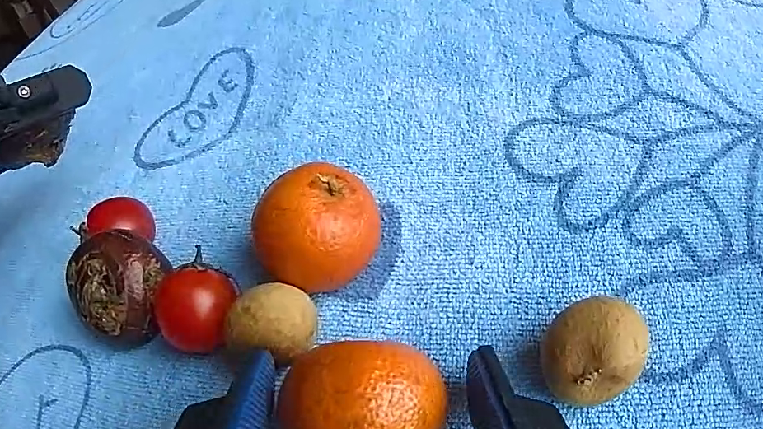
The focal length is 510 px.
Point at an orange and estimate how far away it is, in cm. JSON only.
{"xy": [360, 408], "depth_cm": 9.9}
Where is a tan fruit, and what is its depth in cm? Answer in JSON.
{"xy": [593, 348], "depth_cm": 10.4}
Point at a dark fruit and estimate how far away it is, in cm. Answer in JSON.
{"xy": [113, 270], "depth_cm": 15.1}
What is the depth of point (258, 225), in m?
0.144
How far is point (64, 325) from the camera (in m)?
0.177
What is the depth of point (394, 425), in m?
0.099
